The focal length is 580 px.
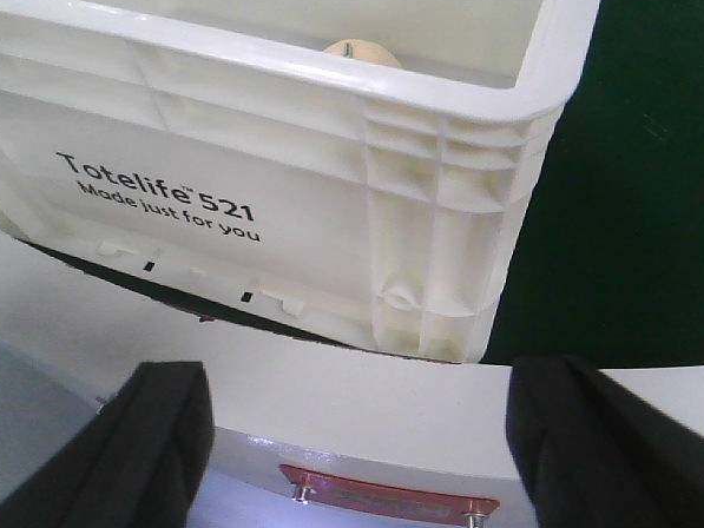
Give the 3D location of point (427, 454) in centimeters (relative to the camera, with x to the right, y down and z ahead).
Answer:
(3.8, 9.6, 29.7)

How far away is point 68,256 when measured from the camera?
1.305 feet

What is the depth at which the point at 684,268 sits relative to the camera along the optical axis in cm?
38.0

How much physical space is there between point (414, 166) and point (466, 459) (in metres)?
0.16

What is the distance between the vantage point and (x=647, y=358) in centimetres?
34.3

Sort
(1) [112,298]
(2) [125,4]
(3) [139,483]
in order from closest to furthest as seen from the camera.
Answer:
(3) [139,483] < (1) [112,298] < (2) [125,4]

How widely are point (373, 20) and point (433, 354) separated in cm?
28.9

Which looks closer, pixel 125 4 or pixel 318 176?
pixel 318 176

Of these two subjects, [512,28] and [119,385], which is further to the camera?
[512,28]

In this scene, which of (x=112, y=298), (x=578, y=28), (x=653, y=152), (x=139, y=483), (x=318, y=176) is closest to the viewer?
(x=139, y=483)

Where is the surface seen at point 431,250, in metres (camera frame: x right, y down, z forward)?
(0.035, -0.006, 0.259)

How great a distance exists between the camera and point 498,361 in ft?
1.14

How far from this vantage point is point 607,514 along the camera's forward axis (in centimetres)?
7.1

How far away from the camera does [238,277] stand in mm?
363

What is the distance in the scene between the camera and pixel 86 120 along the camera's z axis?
0.904 ft

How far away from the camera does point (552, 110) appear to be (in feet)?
0.60

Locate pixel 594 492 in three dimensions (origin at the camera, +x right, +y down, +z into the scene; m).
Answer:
(0.031, 0.029, 0.075)

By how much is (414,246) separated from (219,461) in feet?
0.65

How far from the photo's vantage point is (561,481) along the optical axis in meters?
0.08

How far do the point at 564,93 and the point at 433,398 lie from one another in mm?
184

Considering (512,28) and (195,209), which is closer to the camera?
(195,209)

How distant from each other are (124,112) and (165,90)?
0.04 meters
